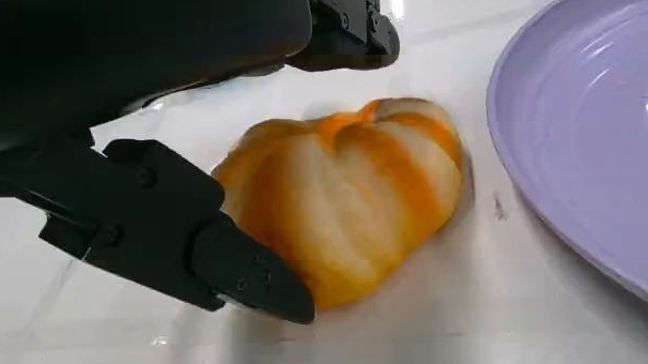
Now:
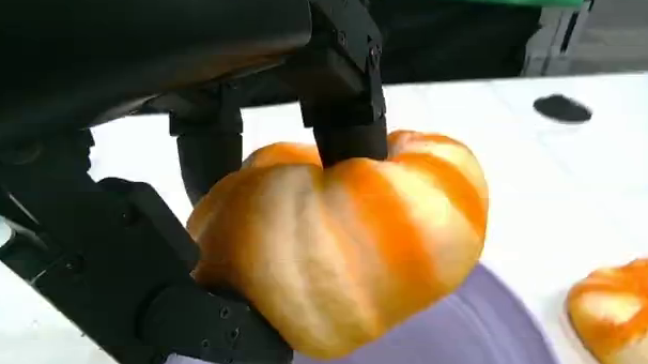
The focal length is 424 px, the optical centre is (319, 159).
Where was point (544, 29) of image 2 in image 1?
out of view
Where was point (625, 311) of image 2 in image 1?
out of view
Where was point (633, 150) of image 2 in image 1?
out of view
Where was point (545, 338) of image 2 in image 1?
out of view
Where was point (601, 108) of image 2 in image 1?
out of view
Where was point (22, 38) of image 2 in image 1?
on the gripper
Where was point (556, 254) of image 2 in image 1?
out of view
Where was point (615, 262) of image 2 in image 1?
out of view
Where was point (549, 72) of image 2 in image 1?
out of view
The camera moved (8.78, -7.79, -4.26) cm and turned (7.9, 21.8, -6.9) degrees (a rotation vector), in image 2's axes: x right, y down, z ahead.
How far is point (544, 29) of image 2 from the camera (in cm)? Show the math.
Match in image 1: out of view, so can't triangulate
Depth by eye ≈ 57.1 cm
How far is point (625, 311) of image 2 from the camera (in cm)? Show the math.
Match in image 1: out of view, so can't triangulate
Depth by eye ≈ 21.4 cm
